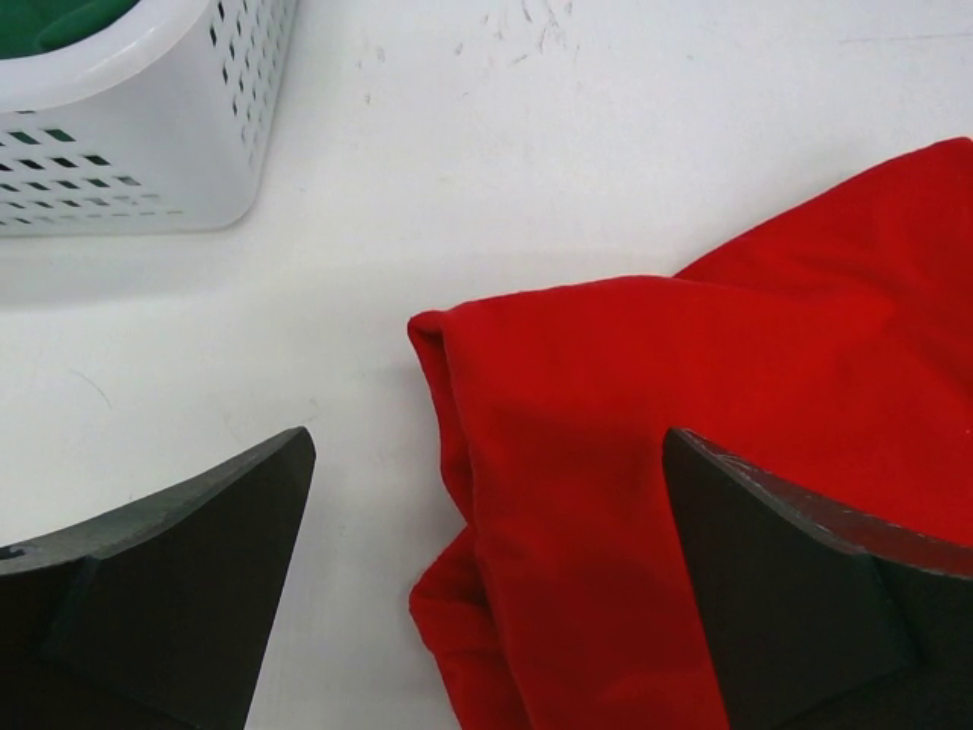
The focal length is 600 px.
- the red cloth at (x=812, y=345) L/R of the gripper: right
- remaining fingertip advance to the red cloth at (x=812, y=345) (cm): 3.6
